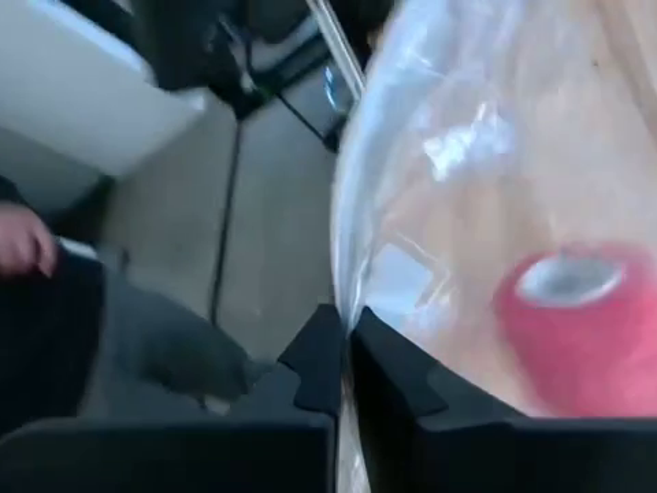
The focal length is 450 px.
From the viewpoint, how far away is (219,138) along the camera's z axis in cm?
263.2

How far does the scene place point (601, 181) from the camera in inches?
14.06

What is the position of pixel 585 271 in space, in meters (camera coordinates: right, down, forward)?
(0.188, 0.019, 0.335)

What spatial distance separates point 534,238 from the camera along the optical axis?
1.199 ft

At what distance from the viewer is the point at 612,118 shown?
0.37 metres

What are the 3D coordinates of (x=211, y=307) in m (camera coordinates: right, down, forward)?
(-0.556, 0.289, 2.071)

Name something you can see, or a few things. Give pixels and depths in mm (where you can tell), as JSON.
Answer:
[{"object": "bandage", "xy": [597, 329], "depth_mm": 313}, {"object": "clear plastic bag", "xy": [515, 180]}]

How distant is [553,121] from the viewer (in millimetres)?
392

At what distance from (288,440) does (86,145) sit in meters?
3.84

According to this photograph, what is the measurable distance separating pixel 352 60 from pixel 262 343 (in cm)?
134.3

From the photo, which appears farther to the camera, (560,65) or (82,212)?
(82,212)

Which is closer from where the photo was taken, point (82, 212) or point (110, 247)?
point (110, 247)

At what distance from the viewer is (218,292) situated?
207.9 centimetres

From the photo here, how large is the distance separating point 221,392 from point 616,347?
75.1 cm

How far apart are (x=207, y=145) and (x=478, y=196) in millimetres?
2569

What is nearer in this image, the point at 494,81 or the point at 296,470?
the point at 296,470

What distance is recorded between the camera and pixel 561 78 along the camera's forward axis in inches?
15.83

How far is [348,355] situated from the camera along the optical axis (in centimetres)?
9.2
